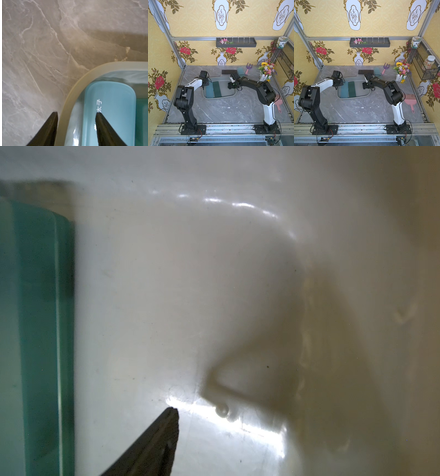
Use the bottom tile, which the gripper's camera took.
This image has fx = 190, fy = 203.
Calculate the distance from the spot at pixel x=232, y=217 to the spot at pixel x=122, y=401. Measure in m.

0.133 m

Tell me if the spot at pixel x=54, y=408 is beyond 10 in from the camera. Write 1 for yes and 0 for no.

0

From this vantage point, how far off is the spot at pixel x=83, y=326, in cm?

14.2 cm

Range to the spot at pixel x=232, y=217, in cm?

9.7 cm

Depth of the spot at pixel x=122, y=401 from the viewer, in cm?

13.5 cm

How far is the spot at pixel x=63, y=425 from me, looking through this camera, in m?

0.149 m

